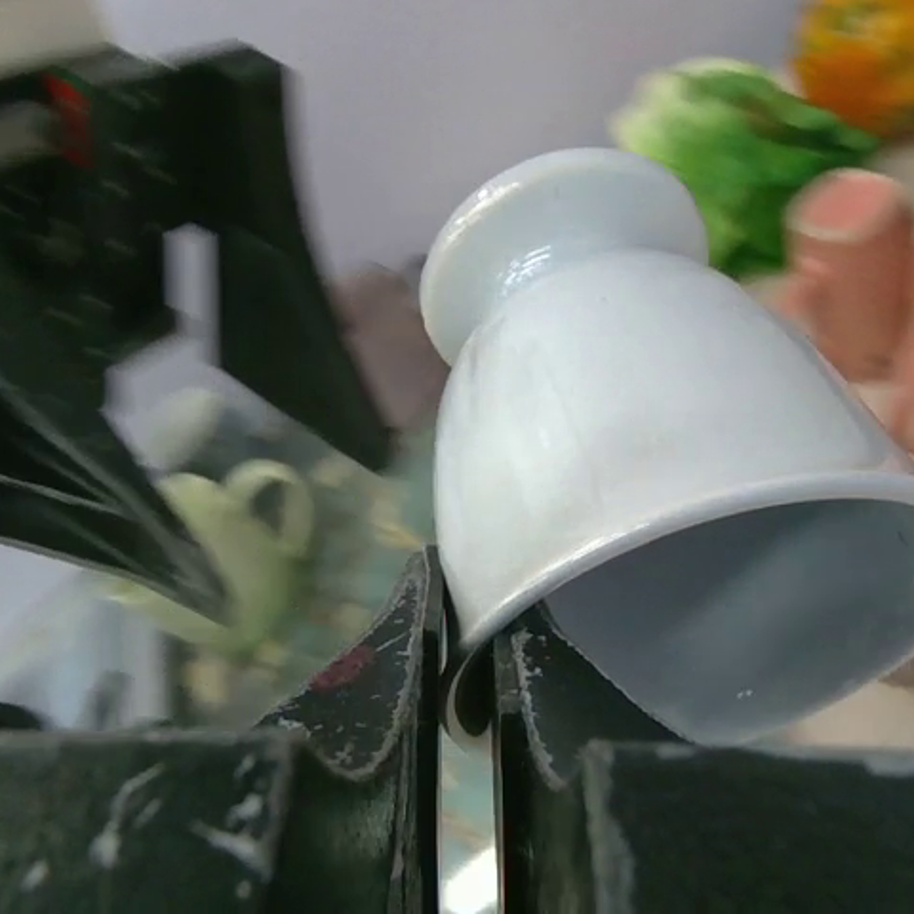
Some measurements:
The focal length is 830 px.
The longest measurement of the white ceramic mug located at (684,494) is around 4 inches.
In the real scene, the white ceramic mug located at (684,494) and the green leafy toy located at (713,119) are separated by 16 inches, point to point.
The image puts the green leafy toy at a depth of 18 inches.
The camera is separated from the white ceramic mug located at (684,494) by 4 inches.
